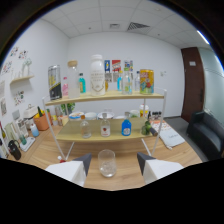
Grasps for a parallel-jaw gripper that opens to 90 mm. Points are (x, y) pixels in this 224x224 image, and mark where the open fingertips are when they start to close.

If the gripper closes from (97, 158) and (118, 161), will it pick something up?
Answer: Yes

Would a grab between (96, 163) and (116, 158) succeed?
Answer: Yes

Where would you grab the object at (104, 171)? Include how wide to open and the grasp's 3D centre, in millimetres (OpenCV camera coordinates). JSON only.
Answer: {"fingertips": [[95, 161], [117, 158]], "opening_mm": 85, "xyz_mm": [-20, 180, 294]}

